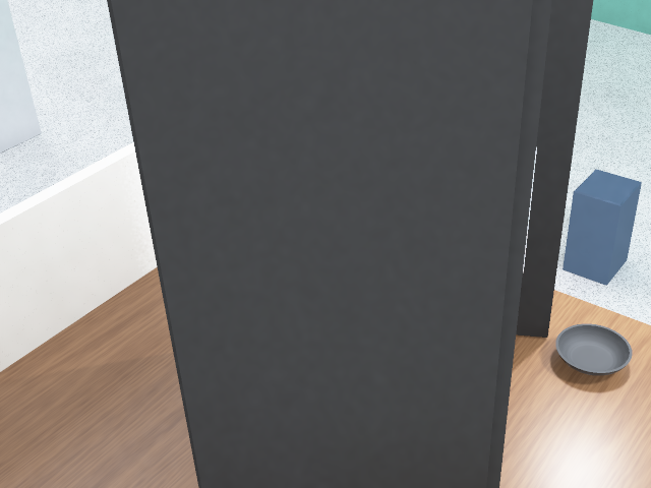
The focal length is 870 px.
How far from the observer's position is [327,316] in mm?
689

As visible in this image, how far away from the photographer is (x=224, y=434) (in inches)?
29.73

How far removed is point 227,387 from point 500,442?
0.851 feet

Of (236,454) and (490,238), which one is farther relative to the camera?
(236,454)

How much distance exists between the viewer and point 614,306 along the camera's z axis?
8.225 ft

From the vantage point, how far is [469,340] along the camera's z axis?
714 mm

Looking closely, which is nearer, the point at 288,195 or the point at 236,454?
the point at 288,195

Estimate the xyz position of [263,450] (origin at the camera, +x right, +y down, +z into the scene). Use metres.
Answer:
(-0.054, 0.183, 0.770)

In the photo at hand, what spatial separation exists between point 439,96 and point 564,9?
0.30 metres

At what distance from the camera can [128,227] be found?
3.745 feet

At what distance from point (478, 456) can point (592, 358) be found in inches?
11.26

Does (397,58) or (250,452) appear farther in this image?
(250,452)

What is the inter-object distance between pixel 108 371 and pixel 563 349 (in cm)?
53.9

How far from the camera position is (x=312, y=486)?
80.2cm

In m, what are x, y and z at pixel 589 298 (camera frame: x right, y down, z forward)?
(0.770, 0.159, 2.542)

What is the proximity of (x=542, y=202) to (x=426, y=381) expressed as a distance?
0.998ft

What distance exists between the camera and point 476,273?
675 millimetres

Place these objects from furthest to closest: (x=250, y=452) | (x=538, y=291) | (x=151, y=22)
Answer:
(x=538, y=291) → (x=250, y=452) → (x=151, y=22)

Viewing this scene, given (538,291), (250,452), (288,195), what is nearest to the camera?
(288,195)

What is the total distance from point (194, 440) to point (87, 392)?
0.30 metres

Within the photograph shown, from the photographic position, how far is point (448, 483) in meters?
0.81

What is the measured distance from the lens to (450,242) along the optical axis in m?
0.66

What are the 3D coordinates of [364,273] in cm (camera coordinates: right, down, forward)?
(3.0, 2.3, 66.8)
